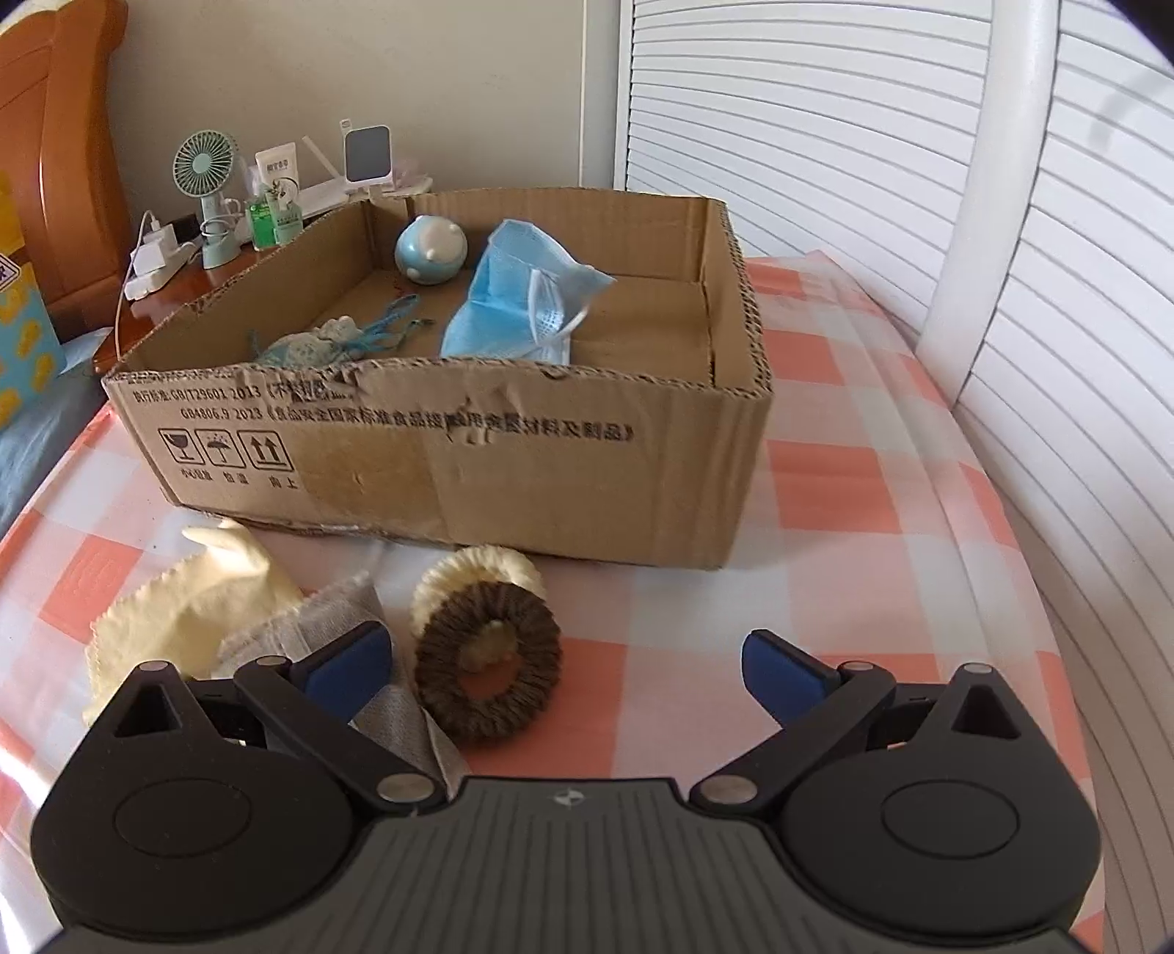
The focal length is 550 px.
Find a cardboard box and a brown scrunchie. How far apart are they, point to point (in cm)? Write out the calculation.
Cardboard box: at (625, 452), depth ≈ 14.9 cm
Brown scrunchie: at (483, 604), depth ≈ 15.2 cm
Difference in the image plane ≈ 5.8 cm
Depth difference = 15.2 - 14.9 = 0.3 cm
Distance = √(difference in the image plane² + depth difference²) = √(5.8² + 0.3²) = 5.8 cm
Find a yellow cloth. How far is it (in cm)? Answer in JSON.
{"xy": [230, 588], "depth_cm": 16.4}
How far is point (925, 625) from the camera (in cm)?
16.8
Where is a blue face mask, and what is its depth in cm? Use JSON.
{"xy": [532, 293], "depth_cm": 20.0}
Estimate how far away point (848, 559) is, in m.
0.191
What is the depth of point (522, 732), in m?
0.151
